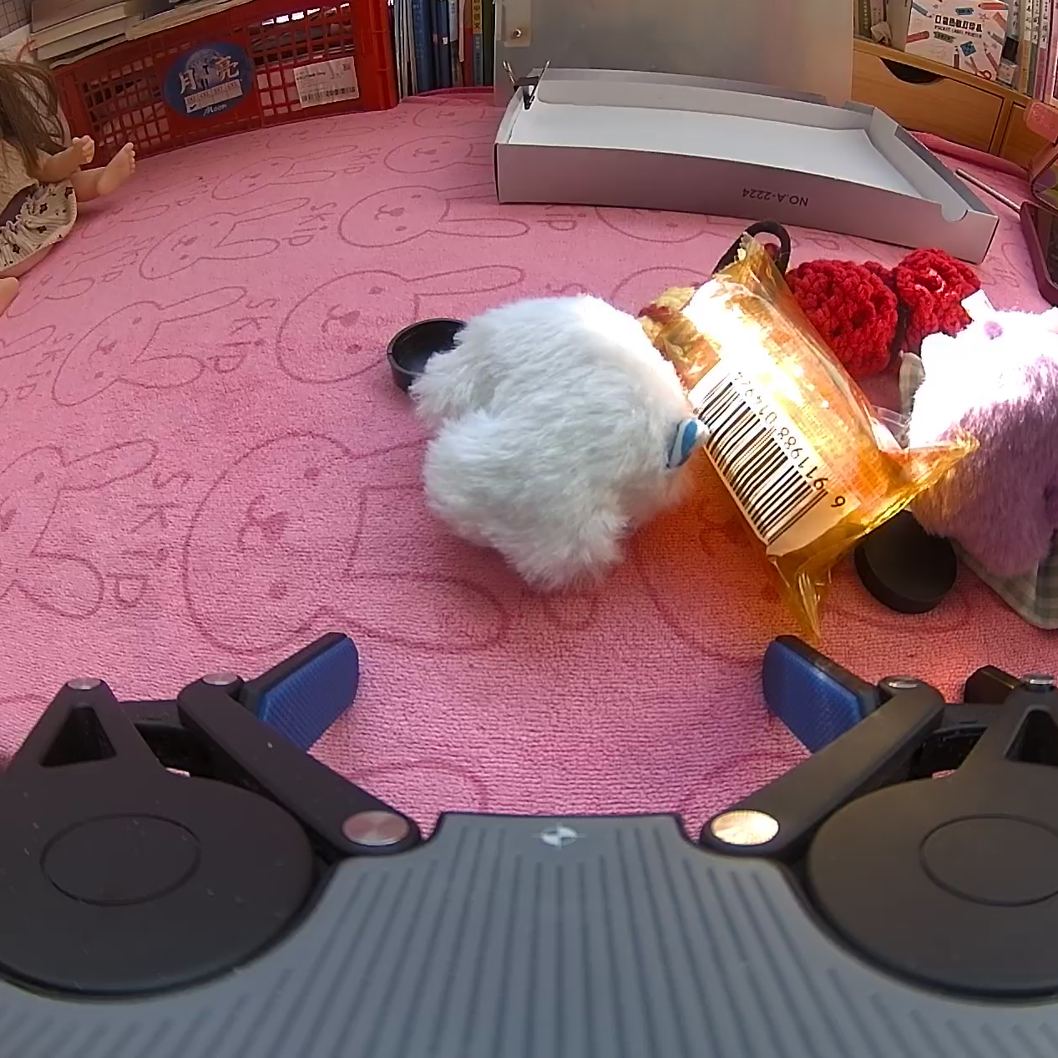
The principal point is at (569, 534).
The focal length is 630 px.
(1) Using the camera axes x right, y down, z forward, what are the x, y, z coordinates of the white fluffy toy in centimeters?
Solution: (0.1, -1.8, 15.2)
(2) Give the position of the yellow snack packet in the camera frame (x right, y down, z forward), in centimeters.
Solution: (6.0, -0.7, 14.1)
